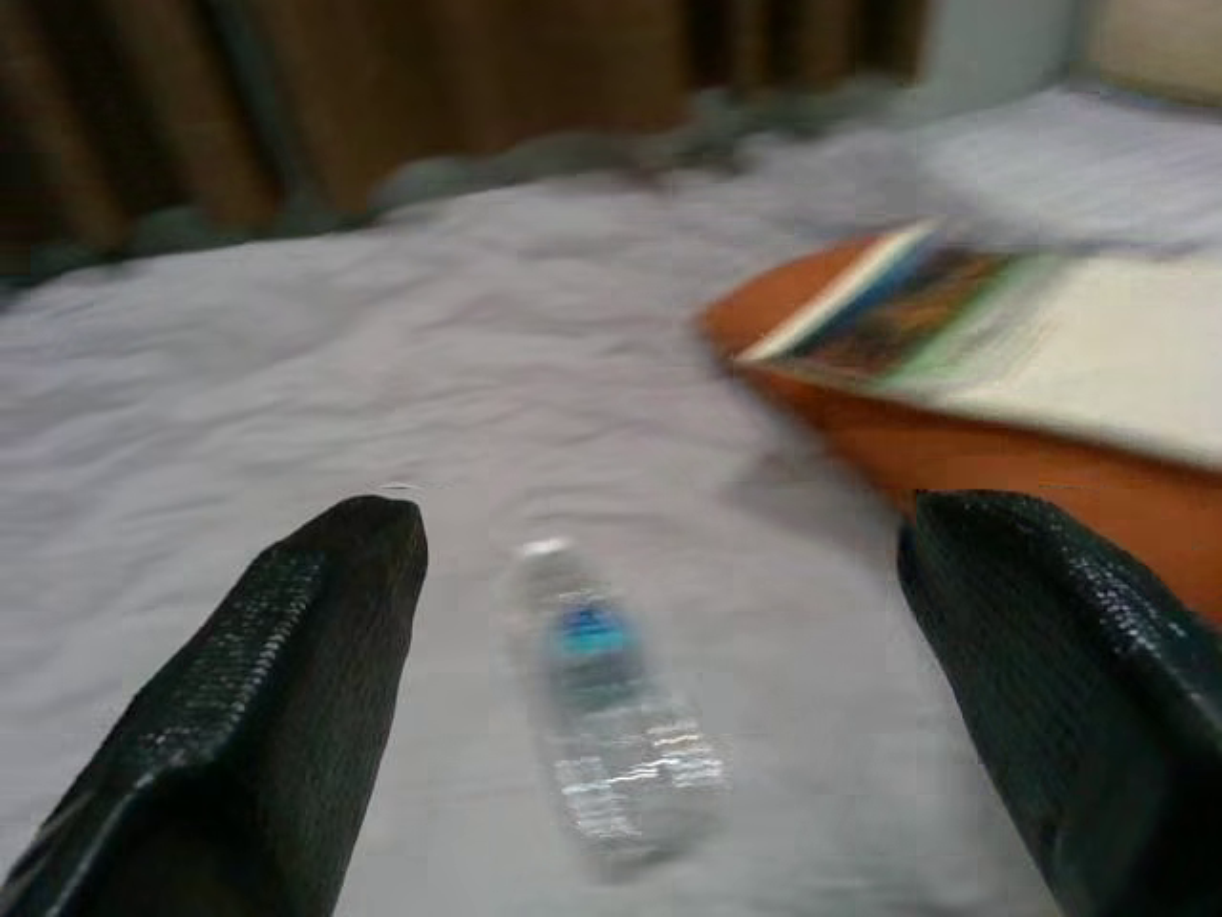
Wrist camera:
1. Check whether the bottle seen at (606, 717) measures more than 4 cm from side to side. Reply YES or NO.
YES
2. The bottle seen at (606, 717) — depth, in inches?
approximately 16.3 in
